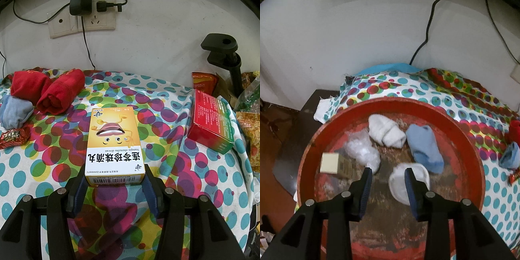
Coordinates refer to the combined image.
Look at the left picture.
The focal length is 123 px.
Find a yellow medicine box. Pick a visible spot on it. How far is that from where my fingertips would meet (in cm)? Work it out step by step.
Where the fingertips would meet: at (115, 169), depth: about 12.9 cm
Yellow medicine box: at (113, 144), depth: about 11.4 cm
Forward = object depth - fingertip depth = 11.4 - 12.9 = -1.5 cm
Right of the fingertips: about -0.2 cm
Down from the fingertips: about -2.9 cm
Total distance = sqrt(forward^2 + right^2 + down^2) = sqrt((-1.5)^2 + (-0.2)^2 + (-2.9)^2) = 3.3 cm
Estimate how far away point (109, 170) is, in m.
0.098
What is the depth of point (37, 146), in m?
0.148
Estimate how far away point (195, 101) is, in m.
0.160
